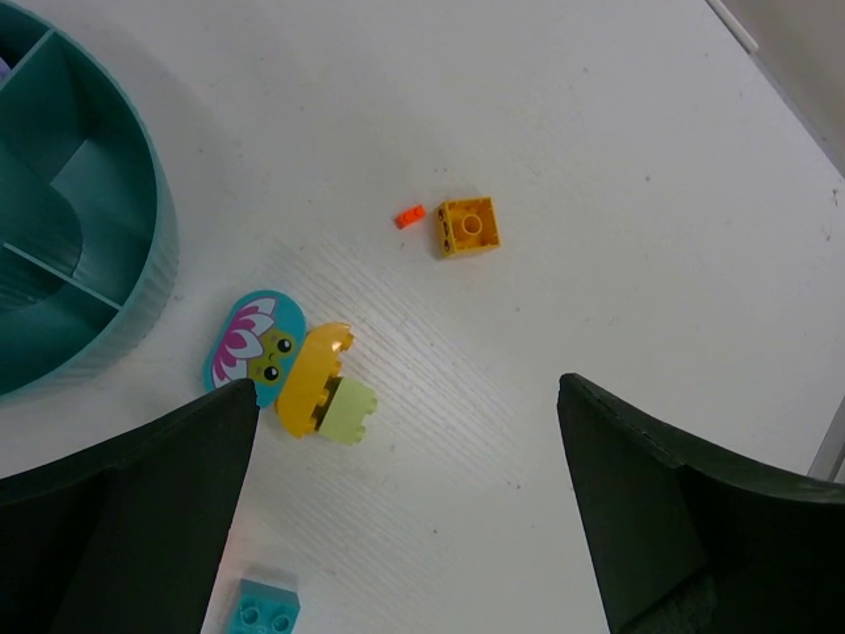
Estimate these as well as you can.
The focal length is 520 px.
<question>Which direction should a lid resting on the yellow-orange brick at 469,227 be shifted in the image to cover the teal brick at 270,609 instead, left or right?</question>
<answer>Left.</answer>
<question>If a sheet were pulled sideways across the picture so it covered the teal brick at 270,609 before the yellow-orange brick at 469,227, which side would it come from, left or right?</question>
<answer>Left.</answer>
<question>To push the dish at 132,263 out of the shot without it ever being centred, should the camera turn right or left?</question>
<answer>Right.</answer>
